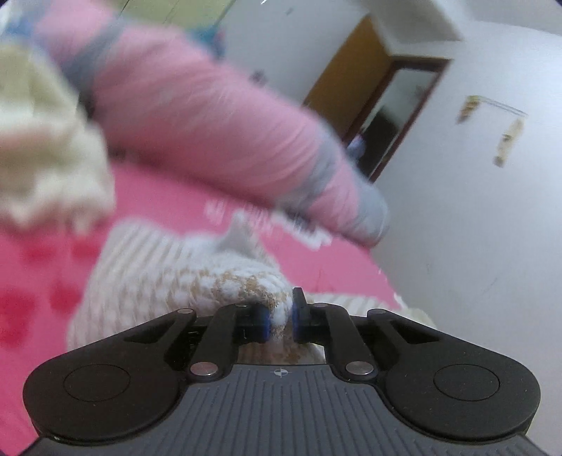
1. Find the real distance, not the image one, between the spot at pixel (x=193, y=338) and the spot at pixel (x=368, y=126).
roughly 2.98 m
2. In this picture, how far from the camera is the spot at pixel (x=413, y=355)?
roughly 0.06 m
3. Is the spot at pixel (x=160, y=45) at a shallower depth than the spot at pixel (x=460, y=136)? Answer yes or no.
yes
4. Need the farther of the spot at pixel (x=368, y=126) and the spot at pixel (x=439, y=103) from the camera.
the spot at pixel (x=368, y=126)
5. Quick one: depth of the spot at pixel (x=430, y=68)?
roughly 1.84 m
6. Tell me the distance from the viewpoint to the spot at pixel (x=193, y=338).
roughly 0.09 m
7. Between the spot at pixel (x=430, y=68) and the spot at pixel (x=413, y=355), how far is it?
roughly 2.73 m
